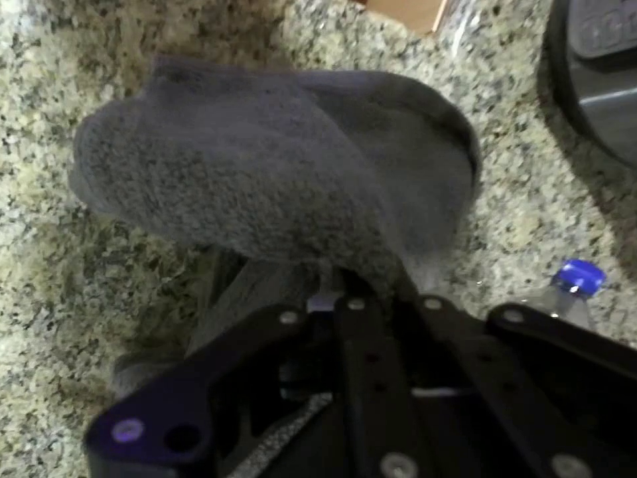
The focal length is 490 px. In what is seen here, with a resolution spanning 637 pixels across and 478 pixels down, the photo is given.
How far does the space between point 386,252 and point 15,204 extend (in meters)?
0.299

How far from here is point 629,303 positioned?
48.6 centimetres

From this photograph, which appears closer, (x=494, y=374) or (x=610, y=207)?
(x=494, y=374)

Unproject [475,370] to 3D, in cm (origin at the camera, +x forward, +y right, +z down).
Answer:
(9.6, 3.0, 2.5)

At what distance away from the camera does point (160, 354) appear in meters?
0.357

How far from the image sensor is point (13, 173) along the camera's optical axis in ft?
1.065

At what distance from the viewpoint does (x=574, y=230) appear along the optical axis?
45.8 cm

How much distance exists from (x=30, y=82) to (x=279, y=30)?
180mm

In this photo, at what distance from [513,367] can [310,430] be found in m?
0.042

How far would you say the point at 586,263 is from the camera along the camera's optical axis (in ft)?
1.372

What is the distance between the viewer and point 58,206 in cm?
33.6

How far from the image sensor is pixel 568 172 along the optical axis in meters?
0.448

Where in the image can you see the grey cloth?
(253, 159)

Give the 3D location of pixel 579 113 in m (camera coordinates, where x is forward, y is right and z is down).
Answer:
(0.397, 0.203, -0.098)

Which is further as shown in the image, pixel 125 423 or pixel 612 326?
pixel 612 326

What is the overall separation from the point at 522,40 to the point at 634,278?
248 mm

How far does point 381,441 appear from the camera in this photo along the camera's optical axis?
7.4cm

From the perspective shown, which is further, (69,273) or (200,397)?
(69,273)

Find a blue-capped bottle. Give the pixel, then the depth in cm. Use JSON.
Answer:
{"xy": [578, 279], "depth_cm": 41.4}
